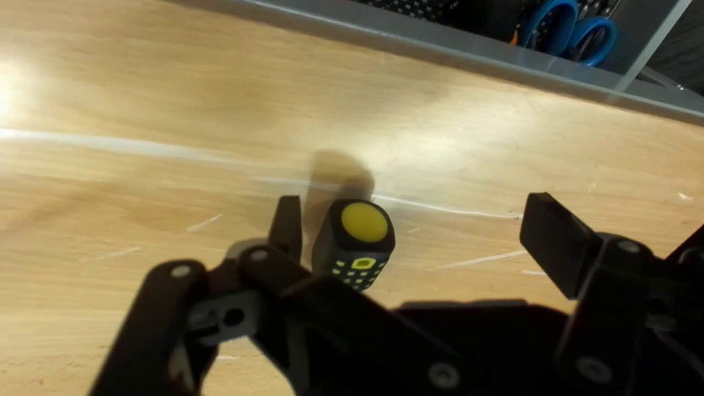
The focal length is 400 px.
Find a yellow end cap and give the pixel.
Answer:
(356,232)

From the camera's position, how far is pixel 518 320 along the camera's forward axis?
0.087m

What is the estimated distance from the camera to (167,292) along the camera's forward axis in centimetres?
9.2

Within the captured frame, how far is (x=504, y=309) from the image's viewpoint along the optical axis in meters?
0.091
